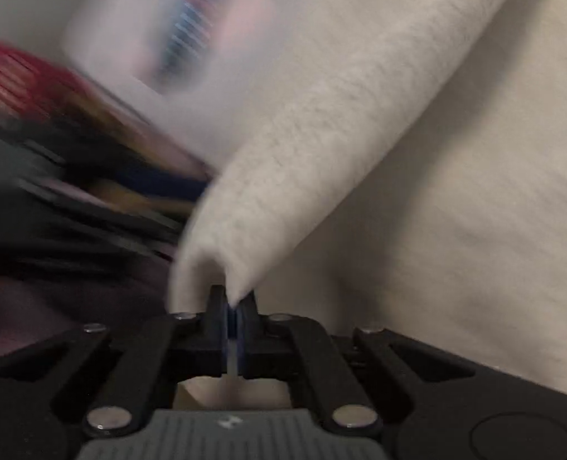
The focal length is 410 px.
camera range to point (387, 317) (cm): 18.7
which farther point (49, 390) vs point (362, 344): point (362, 344)
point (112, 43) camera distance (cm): 53.4
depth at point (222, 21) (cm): 35.2
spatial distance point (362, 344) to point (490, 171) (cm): 11.4
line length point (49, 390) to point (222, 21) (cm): 36.7
